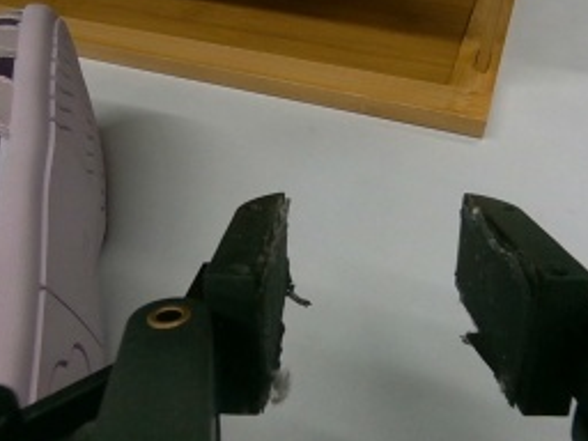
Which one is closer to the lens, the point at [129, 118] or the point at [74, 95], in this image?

the point at [74, 95]

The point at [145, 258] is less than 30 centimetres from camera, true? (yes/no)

yes

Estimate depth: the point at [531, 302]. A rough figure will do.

7 centimetres

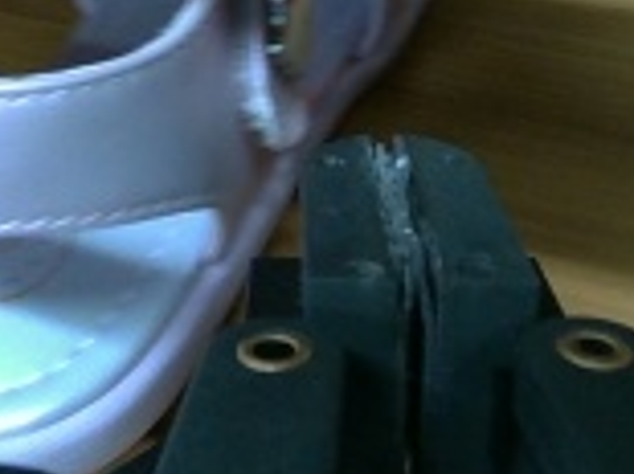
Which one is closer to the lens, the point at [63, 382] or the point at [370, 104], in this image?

the point at [63, 382]

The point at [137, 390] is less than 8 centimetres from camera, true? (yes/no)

no

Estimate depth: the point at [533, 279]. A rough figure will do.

8 centimetres

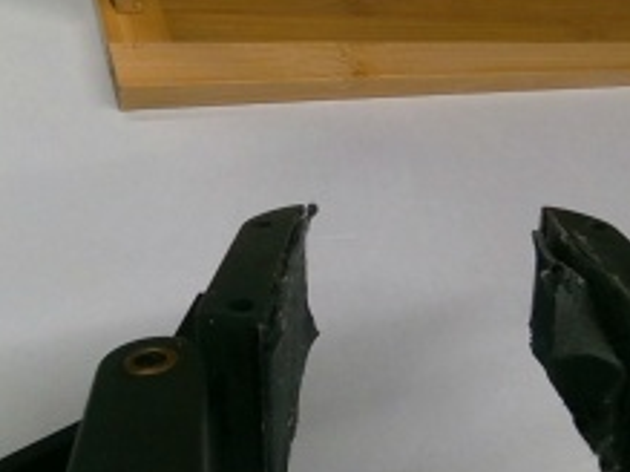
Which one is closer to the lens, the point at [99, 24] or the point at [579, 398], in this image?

the point at [579, 398]

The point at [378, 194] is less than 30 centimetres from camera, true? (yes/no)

yes

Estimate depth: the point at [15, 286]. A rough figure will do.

15 centimetres

